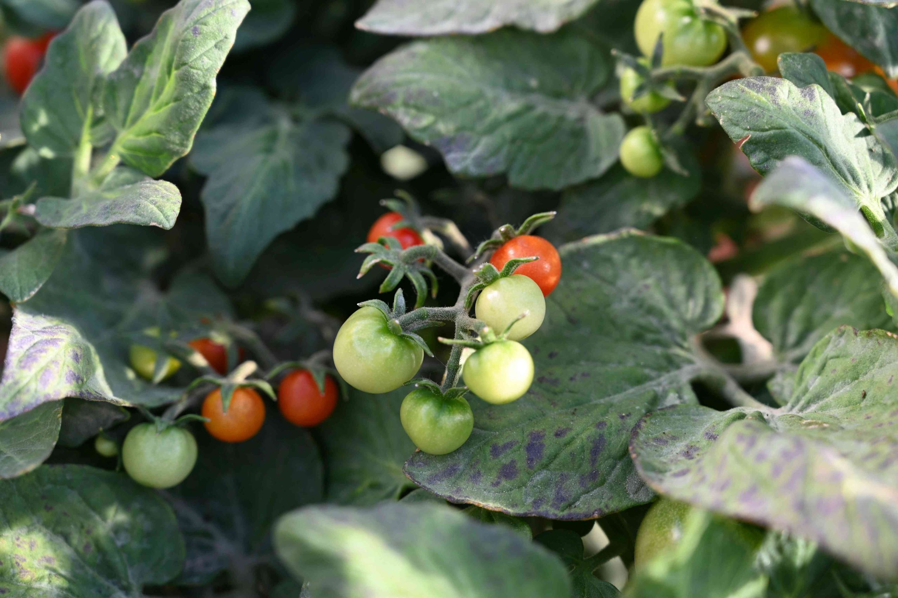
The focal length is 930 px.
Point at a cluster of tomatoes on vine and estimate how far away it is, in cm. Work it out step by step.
Position in the image: (477, 339)
Opposite edges: (376, 393), (549, 214)
Size in the image = √((549 − 376)² + (393 − 214)²) = 249 px
Physical size ≈ 7.1 cm
Distance = focal length × physical size / size in the image = 930 × 7.1 / 249 = 26.5 cm
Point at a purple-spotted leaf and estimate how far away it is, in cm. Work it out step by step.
Position in the image: (589, 384)
Opposite edges: (492, 508), (689, 247)
Size in the image = √((689 − 492)² + (508 − 247)²) = 327 px
Physical size ≈ 10.9 cm
Distance = focal length × physical size / size in the image = 930 × 10.9 / 327 = 31.0 cm
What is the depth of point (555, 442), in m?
0.28
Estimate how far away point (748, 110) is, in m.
0.27
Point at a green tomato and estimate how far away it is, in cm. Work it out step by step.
Position in the image: (374, 353)
Opposite edges: (340, 328), (410, 379)
Size in the image = √((410 − 340)² + (379 − 328)²) = 87 px
Physical size ≈ 2.4 cm
Distance = focal length × physical size / size in the image = 930 × 2.4 / 87 = 25.7 cm
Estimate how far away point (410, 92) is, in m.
0.35
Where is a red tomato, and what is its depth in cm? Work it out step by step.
Position in the image: (533, 268)
Opposite edges: (503, 245), (560, 276)
Size in the image = √((560 − 503)² + (276 − 245)²) = 65 px
Physical size ≈ 2.0 cm
Distance = focal length × physical size / size in the image = 930 × 2.0 / 65 = 28.6 cm
